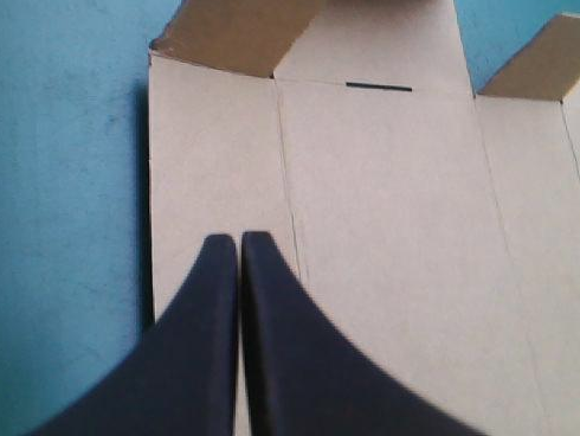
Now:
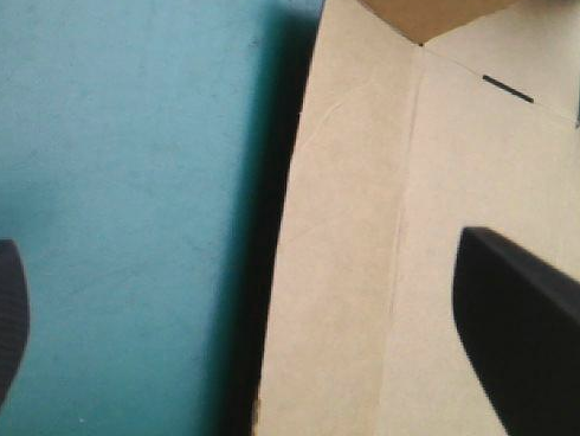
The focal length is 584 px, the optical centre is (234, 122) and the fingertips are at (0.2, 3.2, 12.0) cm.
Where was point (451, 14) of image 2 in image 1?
[271, 46]
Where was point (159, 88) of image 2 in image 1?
[32, 177]
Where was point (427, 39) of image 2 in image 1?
[272, 71]
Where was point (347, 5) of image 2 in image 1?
[173, 68]
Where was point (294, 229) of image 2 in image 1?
[166, 253]
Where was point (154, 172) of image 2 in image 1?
[41, 240]
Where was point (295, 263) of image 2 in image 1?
[175, 280]
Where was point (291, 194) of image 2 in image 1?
[156, 226]
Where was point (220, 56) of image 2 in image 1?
[82, 139]
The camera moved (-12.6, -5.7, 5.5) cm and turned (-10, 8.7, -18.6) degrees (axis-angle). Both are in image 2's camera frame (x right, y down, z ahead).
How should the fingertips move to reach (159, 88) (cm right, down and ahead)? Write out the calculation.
Same point in image 1: (32, 177)
Lens distortion: small
Corrected for the turn = (32, 177) rotated by (10, -8.7, 18.6) degrees = (-65, -11)
Disparity in x = -65 − 159 = -224 px
Pixels from centre = -65 − 234 = -299 px
Depth = (focal length × move right − pixels from centre × move ahead) / disparity = (584 × (-12.6) − (-299) × 5.5) / (-224) = (-7358.4 − (-1644.5)) / (-224) = -5713.9 / (-224) = 25.5 cm
Right of the camera = (x − centre x) × depth / focal length = (159 − 234) × 25.5 / 584 = -3.3 cm
Down from the camera = (y − centre y) × depth / focal length = (88 − 122) × 25.5 / 584 = -1.5 cm
Offset = (right, down, depth) − fingertips = (-3.3, -1.5, 25.5) − (0.2, 3.2, 12.0) = (-3.5, -4.7, 13.5) cm
If I closed now, would that point be between the fingertips? no
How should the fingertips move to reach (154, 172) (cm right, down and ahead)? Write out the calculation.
Same point in image 1: (41, 240)
Lens distortion: small
Corrected for the turn = (41, 240) rotated by (10, -8.7, 18.6) degrees = (-73, 57)
Disparity in x = -73 − 154 = -227 px
Pixels from centre = -73 − 234 = -307 px
Depth = (focal length × move right − pixels from centre × move ahead) / disparity = (584 × (-12.6) − (-307) × 5.5) / (-227) = (-7358.4 − (-1688.5)) / (-227) = -5669.9 / (-227) = 25.0 cm
Right of the camera = (x − centre x) × depth / focal length = (154 − 234) × 25.0 / 584 = -3.4 cm
Down from the camera = (y − centre y) × depth / focal length = (172 − 122) × 25.0 / 584 = 2.1 cm
Offset = (right, down, depth) − fingertips = (-3.4, 2.1, 25.0) − (0.2, 3.2, 12.0) = (-3.6, -1.1, 13.0) cm
If I closed now, would that point be between the fingertips? no
